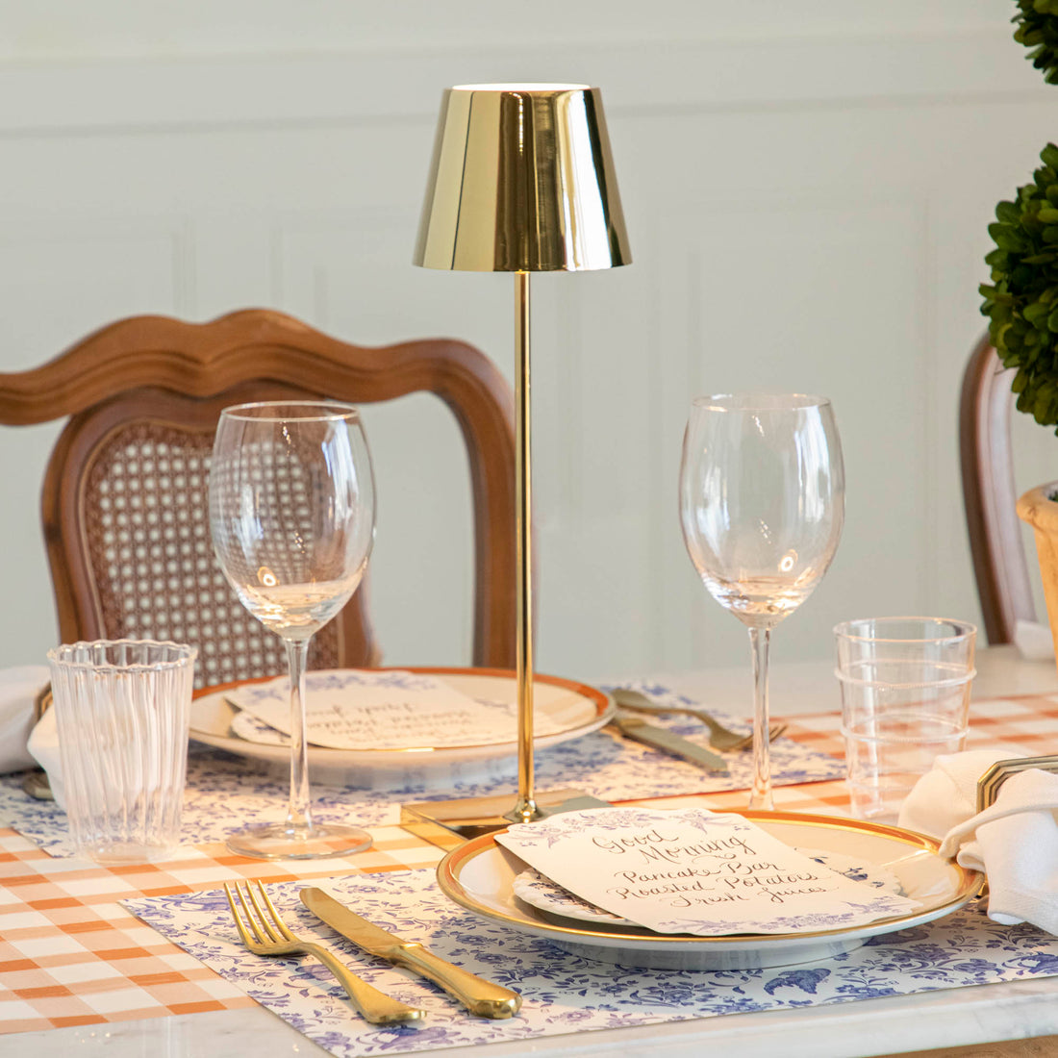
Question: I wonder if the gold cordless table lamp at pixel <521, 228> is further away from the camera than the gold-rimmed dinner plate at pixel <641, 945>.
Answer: Yes

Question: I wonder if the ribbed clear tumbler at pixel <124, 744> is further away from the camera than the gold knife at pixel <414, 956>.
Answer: Yes

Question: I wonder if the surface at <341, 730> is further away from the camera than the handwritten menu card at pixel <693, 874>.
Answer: Yes

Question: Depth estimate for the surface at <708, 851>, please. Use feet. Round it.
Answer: 4

